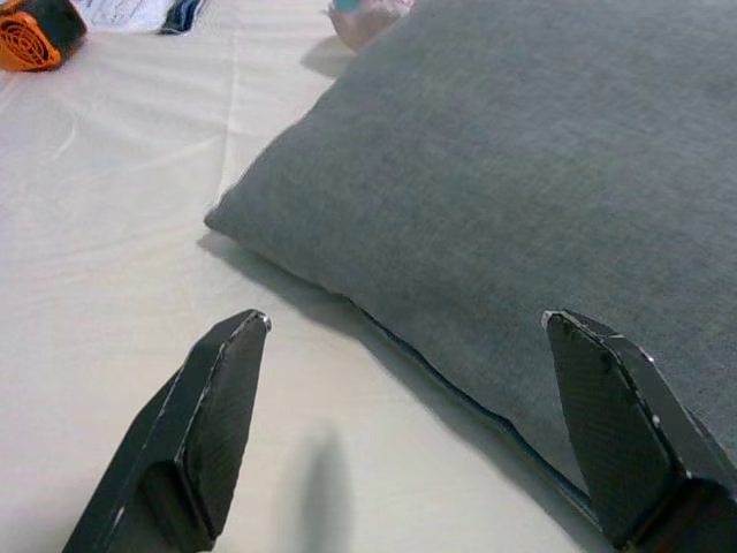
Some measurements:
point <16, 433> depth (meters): 0.23
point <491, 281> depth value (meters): 0.18
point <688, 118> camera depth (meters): 0.16
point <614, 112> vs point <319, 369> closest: point <614, 112>
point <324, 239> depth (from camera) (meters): 0.24
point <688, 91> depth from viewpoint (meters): 0.16
